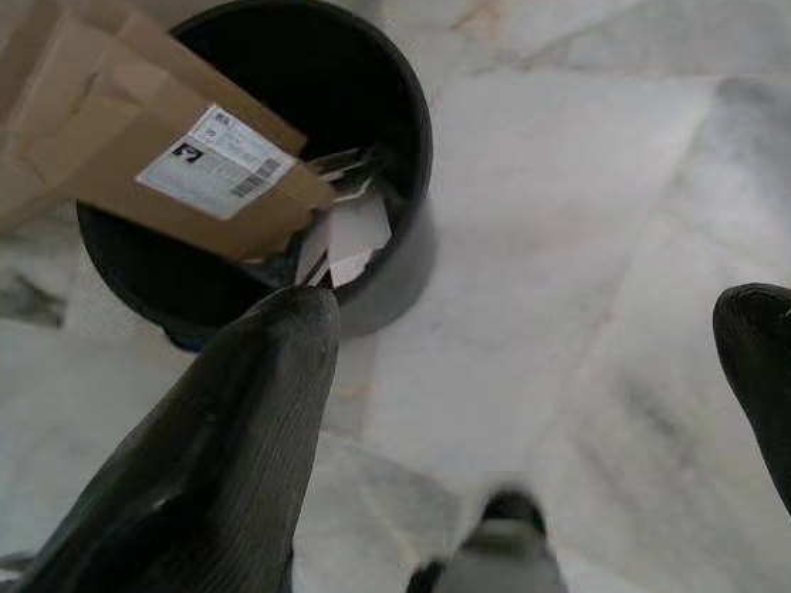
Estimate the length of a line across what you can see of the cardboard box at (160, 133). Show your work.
Physical size: about 15.2 cm
Edges: (107, 209), (209, 66)
Apparent size = sqrt((209 - 107)^2 + (209 - 66)^2) = 176 px
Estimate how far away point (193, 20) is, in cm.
49.6
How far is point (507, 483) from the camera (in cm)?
63.5
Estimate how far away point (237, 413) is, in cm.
6.3
